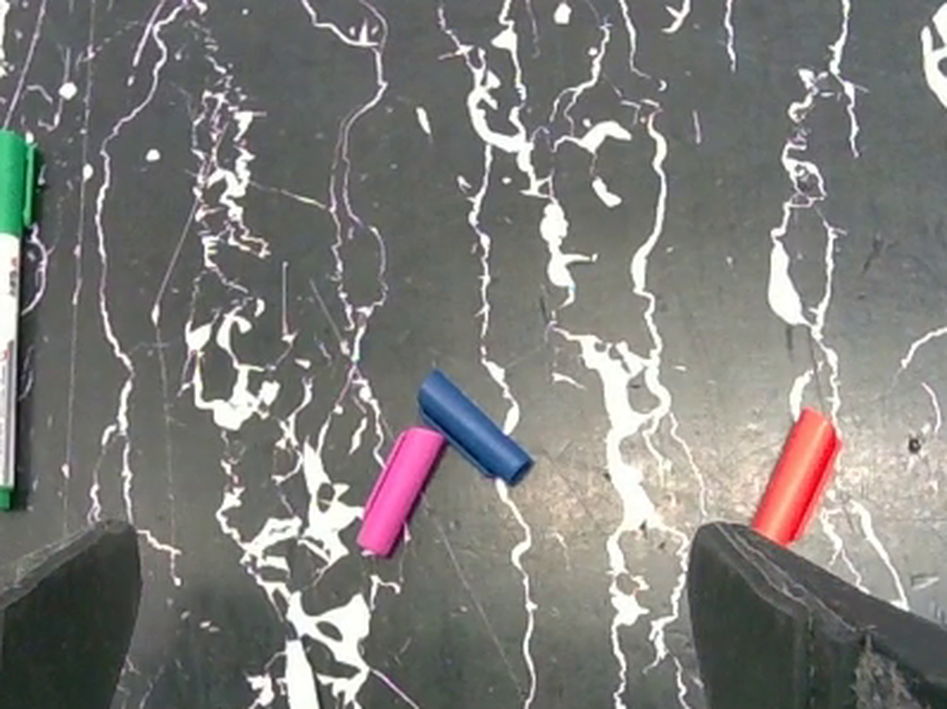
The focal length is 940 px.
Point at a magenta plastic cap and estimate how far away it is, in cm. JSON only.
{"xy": [400, 491], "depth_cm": 29.0}
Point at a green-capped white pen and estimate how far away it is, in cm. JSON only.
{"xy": [1, 320], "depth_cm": 33.1}
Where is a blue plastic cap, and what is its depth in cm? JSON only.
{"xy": [474, 427], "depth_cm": 28.8}
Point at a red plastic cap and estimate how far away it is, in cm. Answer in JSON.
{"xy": [795, 474], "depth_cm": 26.7}
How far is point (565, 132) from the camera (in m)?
0.310
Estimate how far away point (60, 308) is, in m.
0.338
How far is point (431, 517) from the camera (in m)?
0.297
